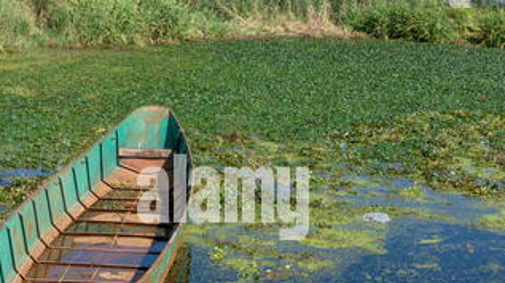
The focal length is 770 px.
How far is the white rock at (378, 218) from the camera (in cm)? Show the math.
Edge pixels: (362, 217), (390, 219)
Actual size ~ 33.6 cm
Size in the image = sqrt((390 - 362)**2 + (219 - 217)**2) = 28 px
Distance from the camera = focal length * actual size / size in the image = 770 * 33.6 / 28 = 924.0 cm
